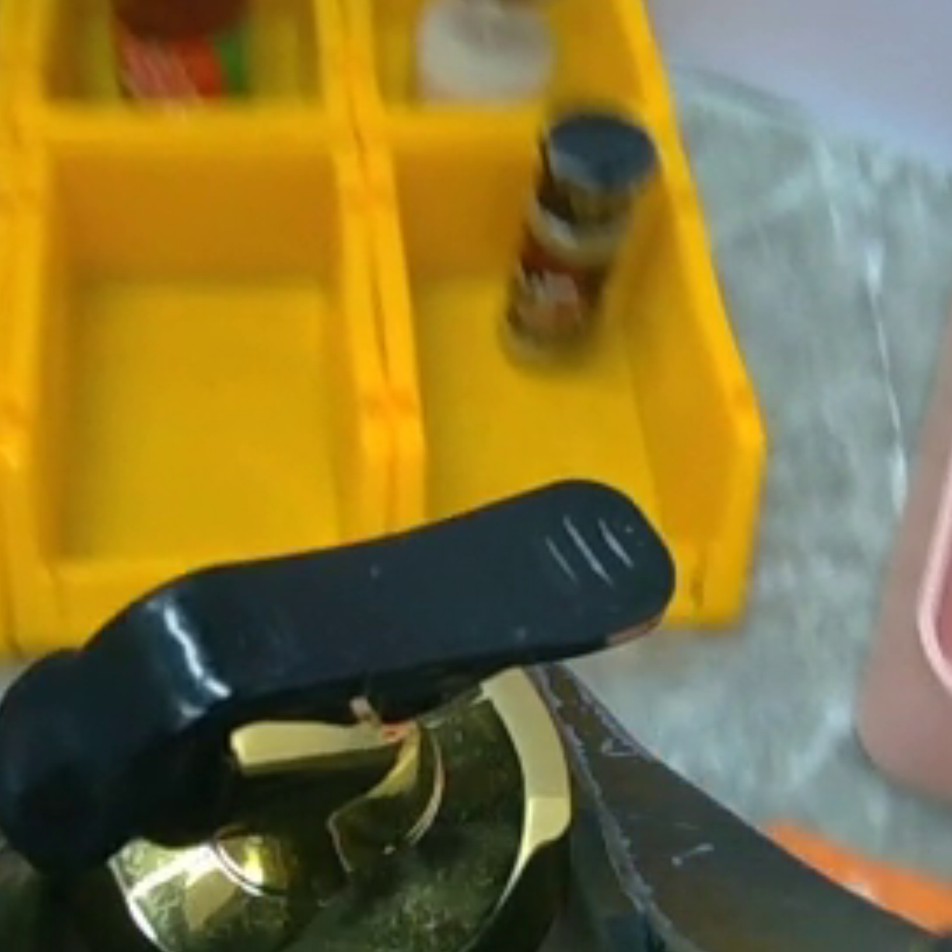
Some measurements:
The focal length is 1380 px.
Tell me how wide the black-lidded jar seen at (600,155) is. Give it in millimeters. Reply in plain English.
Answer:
The real width of the black-lidded jar seen at (600,155) is roughly 33 millimeters.
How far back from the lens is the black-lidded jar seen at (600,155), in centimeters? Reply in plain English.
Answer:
The camera is separated from the black-lidded jar seen at (600,155) by 46.1 centimeters.
